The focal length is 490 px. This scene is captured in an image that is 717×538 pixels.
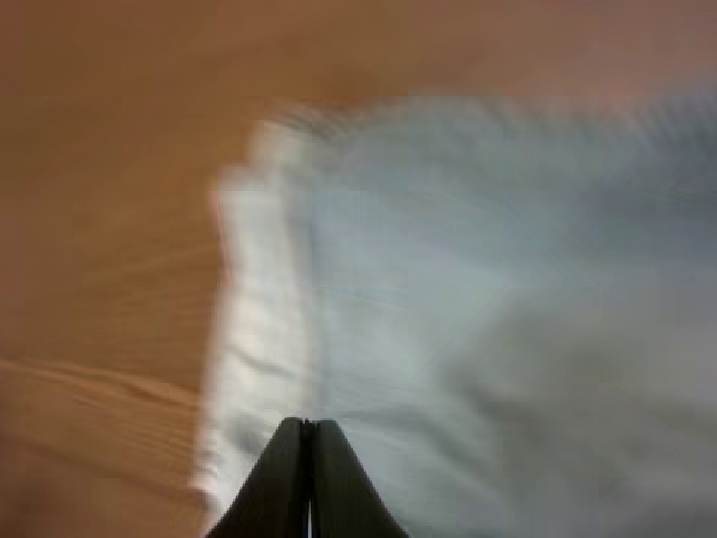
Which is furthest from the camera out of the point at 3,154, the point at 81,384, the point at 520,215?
the point at 3,154

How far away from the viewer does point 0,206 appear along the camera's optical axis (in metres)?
0.41

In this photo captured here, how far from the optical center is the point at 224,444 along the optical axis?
0.960ft

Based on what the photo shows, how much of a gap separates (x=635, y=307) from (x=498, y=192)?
73 mm

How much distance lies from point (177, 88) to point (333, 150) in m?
0.13

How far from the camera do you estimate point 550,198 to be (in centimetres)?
22.0

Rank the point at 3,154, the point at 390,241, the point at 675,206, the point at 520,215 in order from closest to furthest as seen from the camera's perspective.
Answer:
the point at 675,206
the point at 520,215
the point at 390,241
the point at 3,154

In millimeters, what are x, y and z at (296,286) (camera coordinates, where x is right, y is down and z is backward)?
(-35, 10, -269)

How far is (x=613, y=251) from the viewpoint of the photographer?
0.21 m

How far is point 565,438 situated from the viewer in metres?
0.22

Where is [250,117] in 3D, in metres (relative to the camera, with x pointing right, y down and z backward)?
(-0.066, -0.092, -0.287)

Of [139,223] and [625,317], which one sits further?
[139,223]

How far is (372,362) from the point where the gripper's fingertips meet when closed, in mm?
159

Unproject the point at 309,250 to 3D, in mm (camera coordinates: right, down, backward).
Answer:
(-27, -10, -267)

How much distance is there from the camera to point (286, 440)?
0.269ft

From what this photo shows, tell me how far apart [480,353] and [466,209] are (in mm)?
67

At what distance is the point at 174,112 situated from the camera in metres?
0.31

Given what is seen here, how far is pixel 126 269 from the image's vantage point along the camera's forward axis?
335 mm

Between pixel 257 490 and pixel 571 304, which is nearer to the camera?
pixel 257 490

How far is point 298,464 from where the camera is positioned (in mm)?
75

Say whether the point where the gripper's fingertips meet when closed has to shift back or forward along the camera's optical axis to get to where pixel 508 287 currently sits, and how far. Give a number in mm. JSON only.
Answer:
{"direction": "forward", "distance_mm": 134}

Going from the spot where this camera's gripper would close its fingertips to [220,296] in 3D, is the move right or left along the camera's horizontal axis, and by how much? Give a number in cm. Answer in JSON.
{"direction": "left", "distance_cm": 7.7}

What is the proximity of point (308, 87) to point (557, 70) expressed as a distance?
0.414 ft

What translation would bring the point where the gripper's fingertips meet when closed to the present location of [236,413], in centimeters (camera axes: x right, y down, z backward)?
(-6.3, 5.1, -18.9)

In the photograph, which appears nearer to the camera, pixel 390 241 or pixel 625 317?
pixel 625 317

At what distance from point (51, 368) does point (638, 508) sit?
1.325ft

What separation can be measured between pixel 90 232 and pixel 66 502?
0.22m
